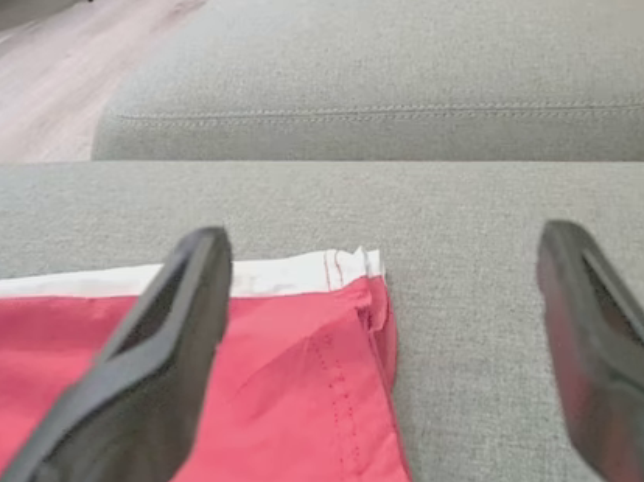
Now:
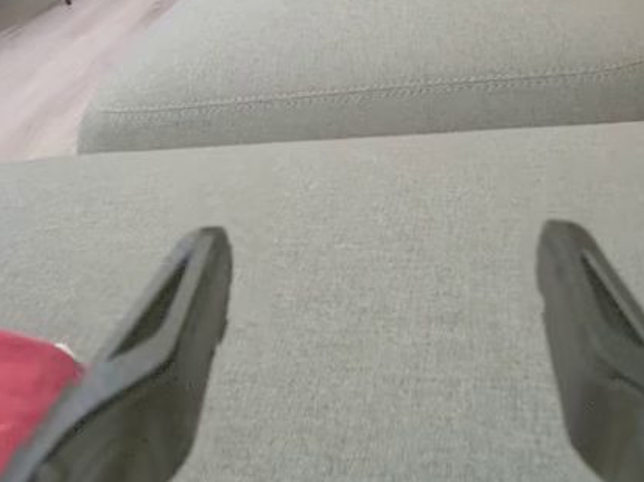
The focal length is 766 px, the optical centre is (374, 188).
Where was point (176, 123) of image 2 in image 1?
[194, 133]
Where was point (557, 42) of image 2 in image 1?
[587, 73]
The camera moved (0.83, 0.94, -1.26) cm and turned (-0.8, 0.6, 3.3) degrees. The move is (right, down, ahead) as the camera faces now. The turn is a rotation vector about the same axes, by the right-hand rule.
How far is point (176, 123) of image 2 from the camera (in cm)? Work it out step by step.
Match in image 1: (194, 133)
Lens distortion: small
Corrected for the turn = (194, 133) rotated by (0.8, -0.6, -3.3) degrees = (182, 133)
Shift in y = 133 − 123 = 10 px
Pixels from centre = 133 − 188 = -55 px
Depth = (focal length × move down − pixels from centre × move ahead) / shift = (766 × 0.94 − (-55) × (-1.26)) / 10 = (720.04 − 69.3) / 10 = 650.74 / 10 = 65.1 cm
